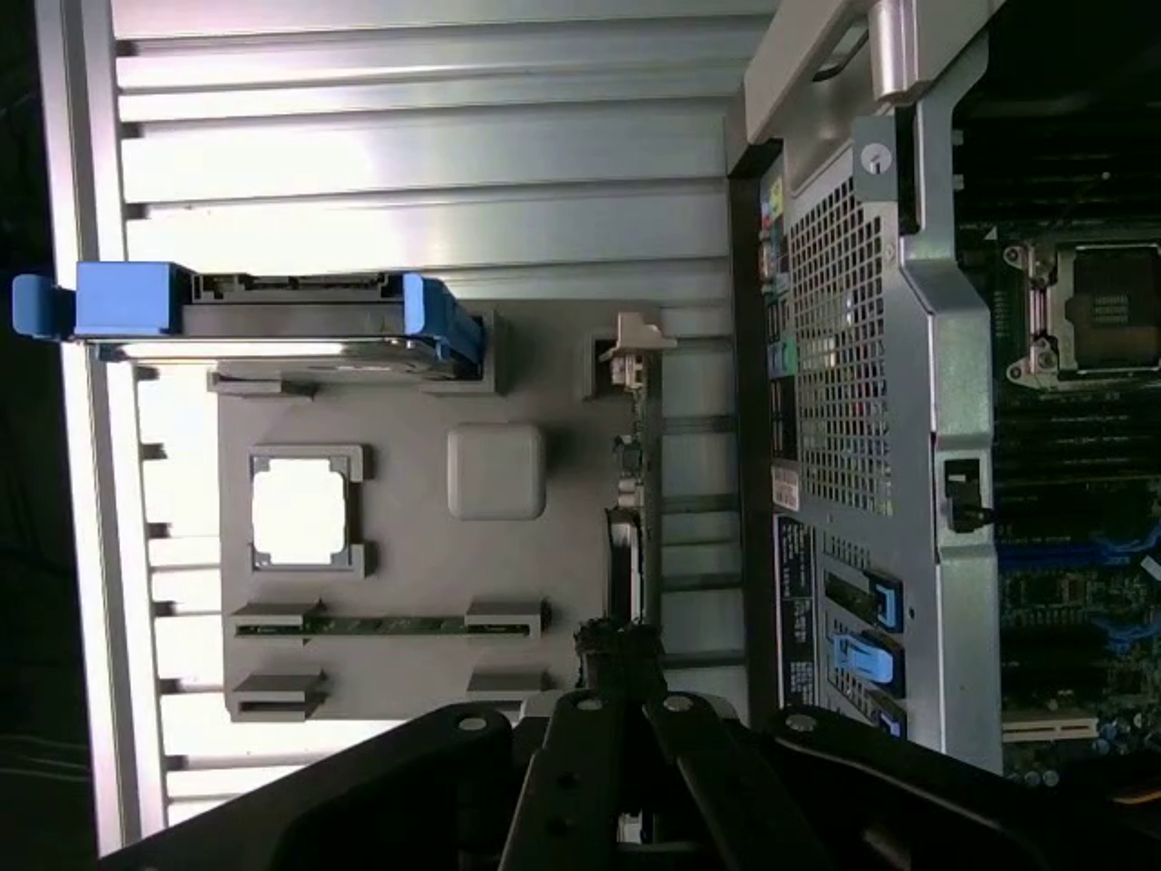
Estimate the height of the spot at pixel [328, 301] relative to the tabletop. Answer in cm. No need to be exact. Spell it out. Fifteen centimetres
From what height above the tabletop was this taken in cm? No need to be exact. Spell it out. Thirty-five centimetres
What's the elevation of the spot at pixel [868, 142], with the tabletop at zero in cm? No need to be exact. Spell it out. Fifteen centimetres
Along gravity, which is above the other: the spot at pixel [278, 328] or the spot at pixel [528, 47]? The spot at pixel [278, 328]
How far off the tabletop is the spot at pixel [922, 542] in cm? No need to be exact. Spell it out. Fifteen centimetres
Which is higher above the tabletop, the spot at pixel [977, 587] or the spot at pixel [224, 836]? The spot at pixel [224, 836]
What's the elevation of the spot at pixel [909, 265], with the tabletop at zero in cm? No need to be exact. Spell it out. Fifteen centimetres
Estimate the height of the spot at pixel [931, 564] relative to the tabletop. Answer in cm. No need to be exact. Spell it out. Sixteen centimetres
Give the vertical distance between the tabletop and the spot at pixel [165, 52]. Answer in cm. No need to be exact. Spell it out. Zero centimetres
